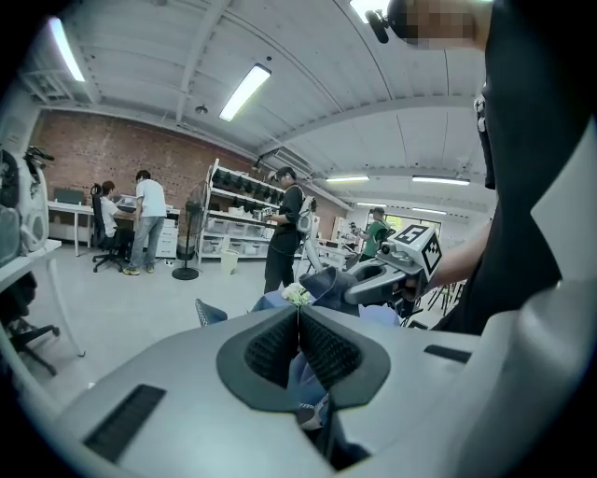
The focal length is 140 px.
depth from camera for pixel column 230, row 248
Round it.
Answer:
~10 feet
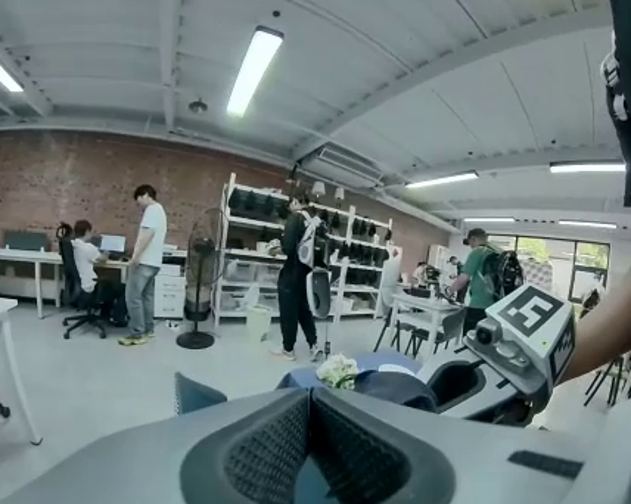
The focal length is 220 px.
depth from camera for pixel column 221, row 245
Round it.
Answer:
~9 feet
